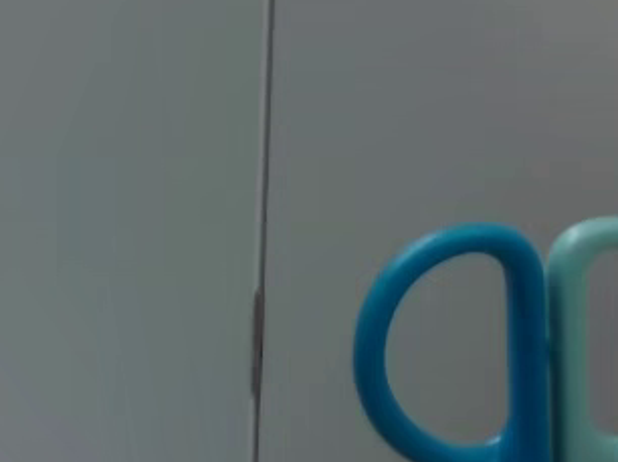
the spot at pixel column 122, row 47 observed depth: 23.7 in
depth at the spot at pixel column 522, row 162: 17.3 in
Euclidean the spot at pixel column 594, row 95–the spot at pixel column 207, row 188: 7.8 in
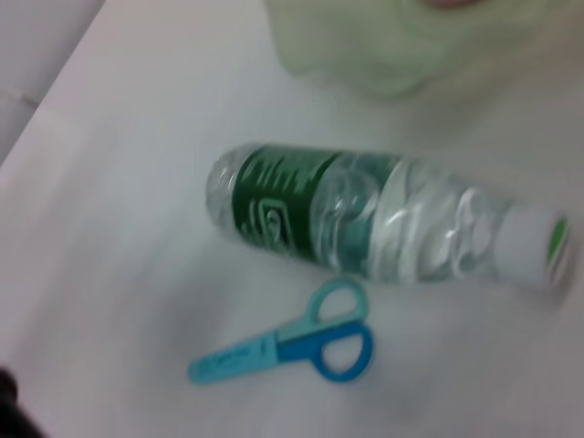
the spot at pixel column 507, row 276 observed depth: 8.2 in
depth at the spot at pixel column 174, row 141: 17.0 in
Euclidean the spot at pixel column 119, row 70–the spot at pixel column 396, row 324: 15.6 in
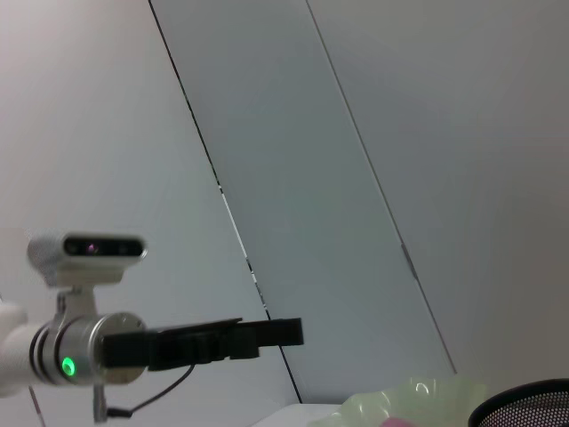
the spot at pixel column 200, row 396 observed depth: 35.7 in
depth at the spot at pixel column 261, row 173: 35.0 in
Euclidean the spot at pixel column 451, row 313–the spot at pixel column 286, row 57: 16.0 in
